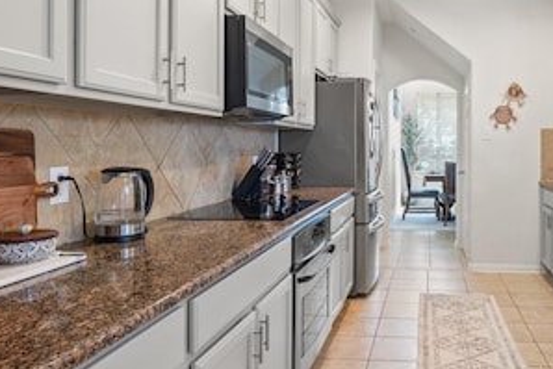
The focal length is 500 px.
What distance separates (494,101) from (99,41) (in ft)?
12.9

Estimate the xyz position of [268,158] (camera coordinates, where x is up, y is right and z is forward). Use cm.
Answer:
(14, -2, 268)

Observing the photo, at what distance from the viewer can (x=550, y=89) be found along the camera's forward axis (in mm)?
4280

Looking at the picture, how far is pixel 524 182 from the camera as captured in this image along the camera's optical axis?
14.5 feet

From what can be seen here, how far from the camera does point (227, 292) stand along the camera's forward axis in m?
1.55

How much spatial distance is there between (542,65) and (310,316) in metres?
3.47

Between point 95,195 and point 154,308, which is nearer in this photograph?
point 154,308

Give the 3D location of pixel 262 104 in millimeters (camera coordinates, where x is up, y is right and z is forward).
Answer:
(385, -44, 2407)

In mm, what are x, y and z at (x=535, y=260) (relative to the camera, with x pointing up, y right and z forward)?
(-739, 2485, 4415)

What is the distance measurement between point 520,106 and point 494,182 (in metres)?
0.78

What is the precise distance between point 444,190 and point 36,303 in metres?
6.92

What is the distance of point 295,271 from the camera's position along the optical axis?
2.25 meters

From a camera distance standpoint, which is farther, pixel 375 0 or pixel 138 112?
pixel 375 0

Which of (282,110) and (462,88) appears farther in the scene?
(462,88)

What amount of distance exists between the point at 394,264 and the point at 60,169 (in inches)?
149

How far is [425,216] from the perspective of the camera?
27.3 feet

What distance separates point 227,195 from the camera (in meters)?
3.21

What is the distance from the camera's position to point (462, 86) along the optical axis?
564 cm

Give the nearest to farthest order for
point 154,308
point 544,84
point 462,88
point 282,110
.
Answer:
point 154,308 → point 282,110 → point 544,84 → point 462,88

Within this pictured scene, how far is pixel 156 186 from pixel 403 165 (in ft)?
21.0

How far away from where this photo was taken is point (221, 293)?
4.97ft

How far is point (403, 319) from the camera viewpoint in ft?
11.3

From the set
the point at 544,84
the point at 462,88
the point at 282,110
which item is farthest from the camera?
the point at 462,88
